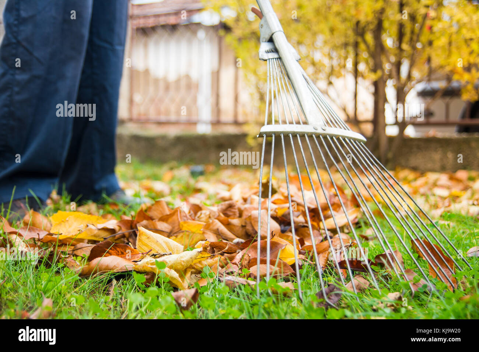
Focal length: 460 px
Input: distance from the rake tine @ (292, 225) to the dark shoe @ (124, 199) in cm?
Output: 71.7 cm.
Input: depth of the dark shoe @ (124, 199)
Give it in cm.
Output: 134.9 cm.
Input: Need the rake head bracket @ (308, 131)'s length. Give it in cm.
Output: 20.4 cm.
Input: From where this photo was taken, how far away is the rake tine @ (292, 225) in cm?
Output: 77.2 cm.
